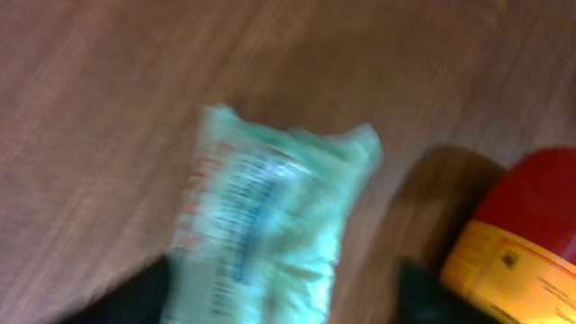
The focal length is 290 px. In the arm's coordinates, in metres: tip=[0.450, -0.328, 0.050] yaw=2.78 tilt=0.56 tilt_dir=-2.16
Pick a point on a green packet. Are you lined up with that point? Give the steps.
Green packet: pixel (276, 180)
Going straight down, the gripper lands at: (272, 244)
Gap right in the picture ≈ 0.002 m
Gap up in the picture ≈ 0.031 m
Picture right, in the arm's axes = (cos(yaw), sin(yaw)) = (cos(2.78), sin(2.78)) = (-0.935, 0.354)
Picture up, in the arm's axes = (-sin(yaw), cos(yaw)) = (-0.354, -0.935)
Move = gap right · picture right + gap up · picture up = 0.002 · (-0.935, 0.354) + 0.031 · (-0.354, -0.935) = (-0.013, -0.028) m
New position = tip + move = (0.450, -0.328) + (-0.013, -0.028) = (0.437, -0.356) m
Distance to move = √((-0.013)² + (-0.028)²) = 0.031 m
Lined up (within 0.02 m)? 0.031 ≥ 0.02, so no
